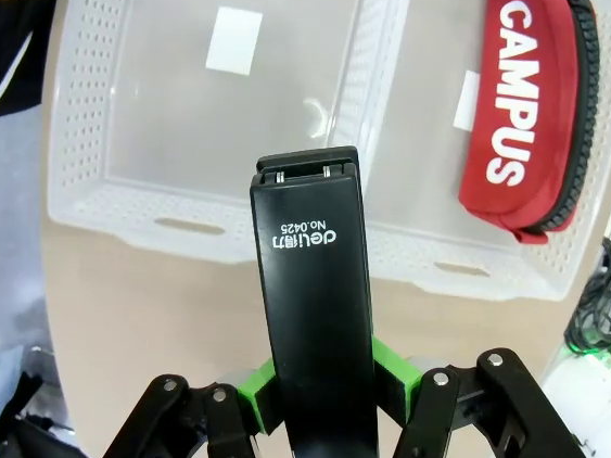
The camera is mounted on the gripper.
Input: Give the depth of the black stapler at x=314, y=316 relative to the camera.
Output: 4.1 inches or so.
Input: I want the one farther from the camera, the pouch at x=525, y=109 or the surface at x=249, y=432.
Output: The pouch at x=525, y=109, it's more distant.
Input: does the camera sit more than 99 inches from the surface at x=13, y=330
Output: no
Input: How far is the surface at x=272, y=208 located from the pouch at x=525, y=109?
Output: My estimate is 10.1 inches.
